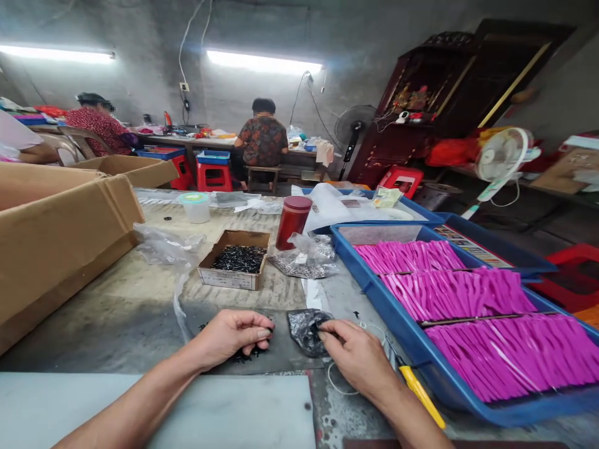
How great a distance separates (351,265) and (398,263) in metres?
0.099

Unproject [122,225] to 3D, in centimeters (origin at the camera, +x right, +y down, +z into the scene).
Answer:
(-35.0, 0.2, 34.5)

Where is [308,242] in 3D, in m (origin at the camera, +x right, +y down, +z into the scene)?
(0.017, 0.047, 0.393)

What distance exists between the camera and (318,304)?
375mm

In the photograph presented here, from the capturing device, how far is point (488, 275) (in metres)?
0.388

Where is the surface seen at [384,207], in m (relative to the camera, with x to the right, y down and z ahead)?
(0.339, -0.089, 0.831)

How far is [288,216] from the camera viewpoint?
429 mm

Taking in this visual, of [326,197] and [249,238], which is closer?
[249,238]

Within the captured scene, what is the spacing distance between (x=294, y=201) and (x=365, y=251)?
0.231m

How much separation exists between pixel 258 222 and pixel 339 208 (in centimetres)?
26.4

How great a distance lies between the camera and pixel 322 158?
219.5 cm

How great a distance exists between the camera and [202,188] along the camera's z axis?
1.976 metres

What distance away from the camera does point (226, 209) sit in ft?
2.231

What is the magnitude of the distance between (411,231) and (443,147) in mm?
1969

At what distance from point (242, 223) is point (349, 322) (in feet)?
1.498

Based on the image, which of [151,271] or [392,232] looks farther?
[392,232]

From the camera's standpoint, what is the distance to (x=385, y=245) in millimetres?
483

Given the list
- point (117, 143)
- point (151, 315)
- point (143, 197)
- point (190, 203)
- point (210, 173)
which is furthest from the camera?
point (210, 173)

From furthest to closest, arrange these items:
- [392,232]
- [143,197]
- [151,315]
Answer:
[143,197] > [392,232] > [151,315]

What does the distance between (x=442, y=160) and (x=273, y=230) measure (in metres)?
2.251

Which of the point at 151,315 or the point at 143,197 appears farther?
the point at 143,197

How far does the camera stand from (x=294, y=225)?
452 millimetres

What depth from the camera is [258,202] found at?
731 millimetres
